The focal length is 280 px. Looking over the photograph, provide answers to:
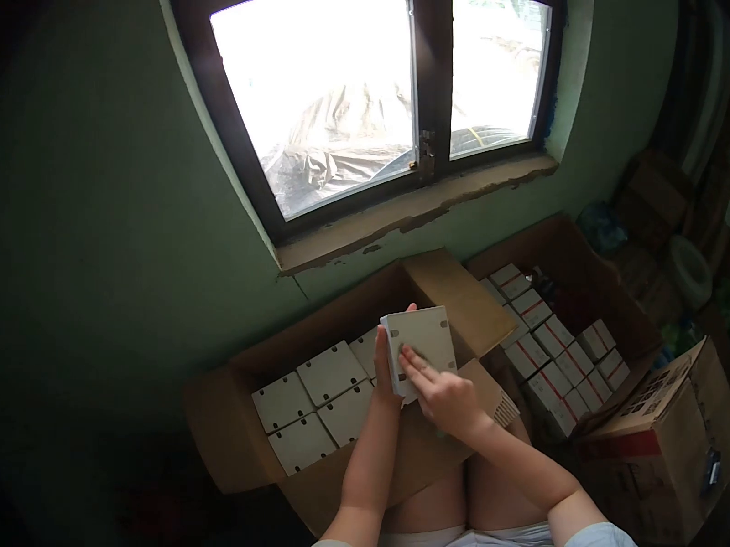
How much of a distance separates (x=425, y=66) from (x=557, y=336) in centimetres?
85.0

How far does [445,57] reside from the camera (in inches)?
15.90

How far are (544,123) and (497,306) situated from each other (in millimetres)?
557

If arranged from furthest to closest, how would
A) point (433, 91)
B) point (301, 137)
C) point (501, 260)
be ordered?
point (301, 137) > point (501, 260) > point (433, 91)

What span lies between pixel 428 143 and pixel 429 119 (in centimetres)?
5.6

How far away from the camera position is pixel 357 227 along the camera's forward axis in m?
0.572

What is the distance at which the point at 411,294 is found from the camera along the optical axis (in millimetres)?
588

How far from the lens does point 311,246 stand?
1.830 feet

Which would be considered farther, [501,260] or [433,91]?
[501,260]

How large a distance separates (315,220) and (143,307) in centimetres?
41.1

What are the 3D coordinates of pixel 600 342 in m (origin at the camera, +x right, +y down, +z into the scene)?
(0.795, 0.235, 0.687)

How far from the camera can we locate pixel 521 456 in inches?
10.86

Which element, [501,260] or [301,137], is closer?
[501,260]

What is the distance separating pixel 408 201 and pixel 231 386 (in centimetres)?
56.5

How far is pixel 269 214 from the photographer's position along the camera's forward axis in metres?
0.530

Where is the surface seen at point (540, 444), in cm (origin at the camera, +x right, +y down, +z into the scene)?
(50.9, 50.8, 59.4)

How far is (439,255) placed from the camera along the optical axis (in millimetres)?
649

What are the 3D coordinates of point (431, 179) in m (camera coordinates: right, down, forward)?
(0.152, -0.223, 0.623)

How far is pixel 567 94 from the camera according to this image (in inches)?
19.23

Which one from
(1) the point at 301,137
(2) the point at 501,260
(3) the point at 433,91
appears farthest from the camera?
(1) the point at 301,137

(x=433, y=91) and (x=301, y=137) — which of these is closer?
(x=433, y=91)

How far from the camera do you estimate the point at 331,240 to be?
1.829ft

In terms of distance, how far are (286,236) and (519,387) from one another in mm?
745
